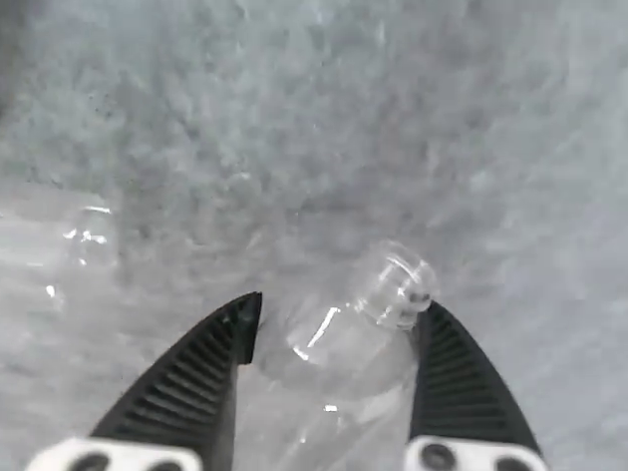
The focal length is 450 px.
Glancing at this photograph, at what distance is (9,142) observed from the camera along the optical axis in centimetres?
15.1

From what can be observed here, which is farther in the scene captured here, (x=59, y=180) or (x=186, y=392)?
(x=59, y=180)

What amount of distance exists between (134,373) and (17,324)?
4.4cm

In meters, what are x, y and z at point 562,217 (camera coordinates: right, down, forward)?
(0.096, -0.007, 0.173)

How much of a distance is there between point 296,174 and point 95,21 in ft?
0.263

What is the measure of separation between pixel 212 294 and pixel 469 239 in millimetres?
99

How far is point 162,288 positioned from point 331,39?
4.15 inches

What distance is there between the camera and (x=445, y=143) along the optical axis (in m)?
0.162

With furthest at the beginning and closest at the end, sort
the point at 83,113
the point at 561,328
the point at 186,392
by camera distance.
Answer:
the point at 561,328 > the point at 83,113 > the point at 186,392

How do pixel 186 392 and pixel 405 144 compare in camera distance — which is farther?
pixel 405 144

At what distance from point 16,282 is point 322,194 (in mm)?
112

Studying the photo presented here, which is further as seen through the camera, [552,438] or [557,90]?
[552,438]

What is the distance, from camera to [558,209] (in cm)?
17.2

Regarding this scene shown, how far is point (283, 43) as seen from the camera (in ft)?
0.492

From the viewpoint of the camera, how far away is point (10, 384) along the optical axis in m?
0.168

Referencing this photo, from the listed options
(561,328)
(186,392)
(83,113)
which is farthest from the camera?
(561,328)

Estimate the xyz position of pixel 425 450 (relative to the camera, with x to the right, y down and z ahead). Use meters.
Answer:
(0.019, 0.036, 0.075)

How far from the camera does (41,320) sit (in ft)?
0.538

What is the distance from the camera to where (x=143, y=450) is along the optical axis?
7.4 centimetres

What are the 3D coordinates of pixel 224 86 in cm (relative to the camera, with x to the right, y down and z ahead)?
(-3.0, -5.0, 15.2)

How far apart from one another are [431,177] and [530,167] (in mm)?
38

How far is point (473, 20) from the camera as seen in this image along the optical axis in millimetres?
153

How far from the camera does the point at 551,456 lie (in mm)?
193
